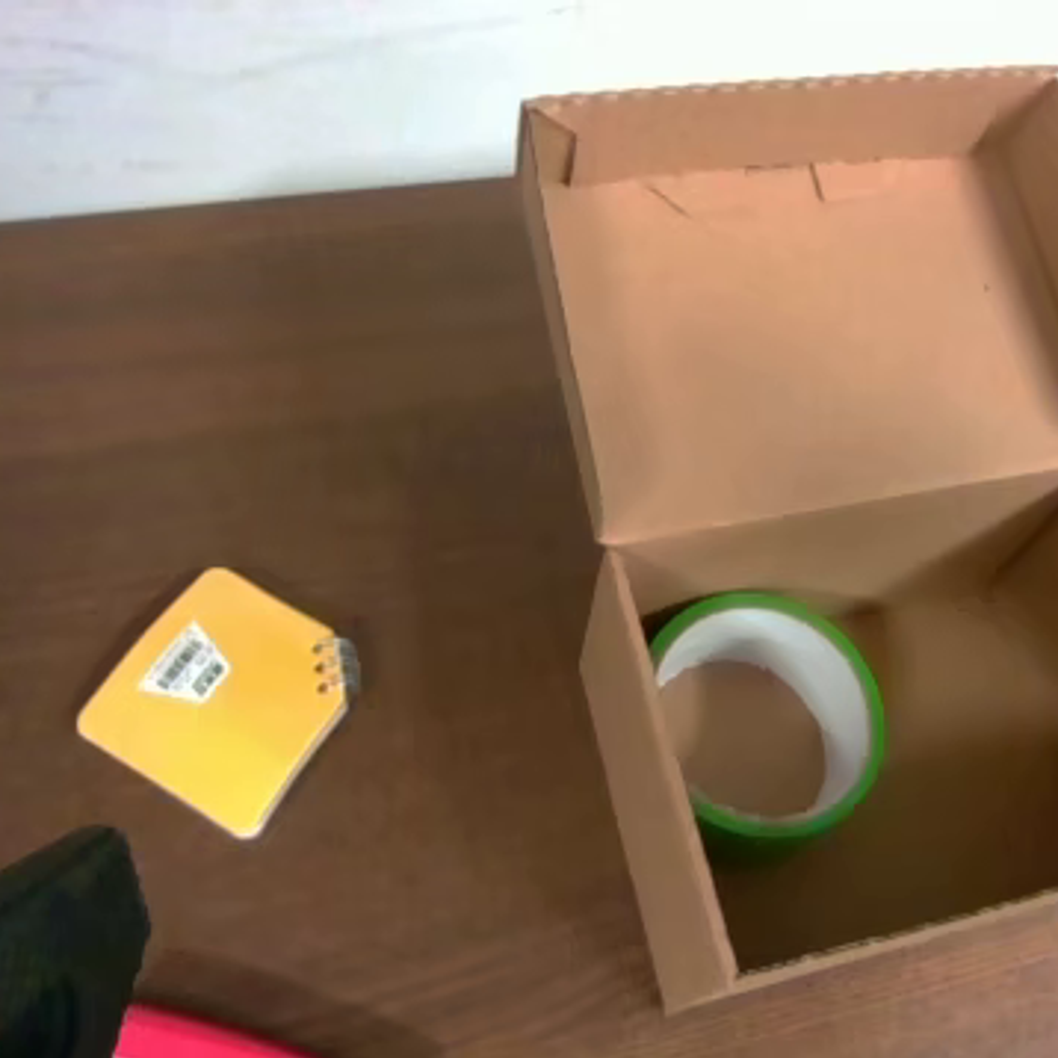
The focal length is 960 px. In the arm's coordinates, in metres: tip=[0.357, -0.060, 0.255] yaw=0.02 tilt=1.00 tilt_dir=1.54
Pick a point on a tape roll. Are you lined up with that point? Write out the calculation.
Tape roll: pixel (758, 630)
Where the gripper would land if lowered straight down: (540, 1037)
Error right in the image ≈ 0.076 m
Error up in the image ≈ 0.140 m
Image right, in the arm's axes = (cos(yaw), sin(yaw)) = (cos(0.02), sin(0.02)) = (1.000, 0.020)
Image up, in the arm's axes = (-sin(yaw), cos(yaw)) = (-0.020, 1.000)
Move = error right × image right + error up × image up = 0.076 × (1.000, 0.020) + 0.140 × (-0.020, 1.000) = (0.073, 0.142) m
Target = tip + move = (0.357, -0.060) + (0.073, 0.142) = (0.430, 0.082) m
Distance to move = √(0.073² + 0.142²) = 0.160 m
Lined up (within 0.02 m)? 0.160 ≥ 0.02, so no
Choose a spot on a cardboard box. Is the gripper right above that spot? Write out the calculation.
Cardboard box: pixel (870, 367)
Where the gripper would land if lowered straight down: (540, 1037)
Error right in the image ≈ 0.103 m
Error up in the image ≈ 0.207 m
Image right, in the arm's axes = (cos(yaw), sin(yaw)) = (cos(0.02), sin(0.02)) = (1.000, 0.020)
Image up, in the arm's axes = (-sin(yaw), cos(yaw)) = (-0.020, 1.000)
Move = error right × image right + error up × image up = 0.103 × (1.000, 0.020) + 0.207 × (-0.020, 1.000) = (0.099, 0.209) m
Target = tip + move = (0.357, -0.060) + (0.099, 0.209) = (0.456, 0.149) m
Distance to move = √(0.099² + 0.209²) = 0.231 m
Lined up (within 0.02 m)? 0.231 ≥ 0.02, so no
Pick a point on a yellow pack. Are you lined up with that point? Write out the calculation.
Yellow pack: pixel (214, 710)
Where the gripper would land if lowered straight down: (540, 1037)
Error right in the image ≈ -0.127 m
Error up in the image ≈ 0.105 m
Image right, in the arm's axes = (cos(yaw), sin(yaw)) = (cos(0.02), sin(0.02)) = (1.000, 0.020)
Image up, in the arm's axes = (-sin(yaw), cos(yaw)) = (-0.020, 1.000)
Move = error right × image right + error up × image up = -0.127 × (1.000, 0.020) + 0.105 × (-0.020, 1.000) = (-0.129, 0.102) m
Target = tip + move = (0.357, -0.060) + (-0.129, 0.102) = (0.228, 0.042) m
Distance to move = √((-0.129)² + 0.102²) = 0.164 m
Lined up (within 0.02 m)? 0.164 ≥ 0.02, so no
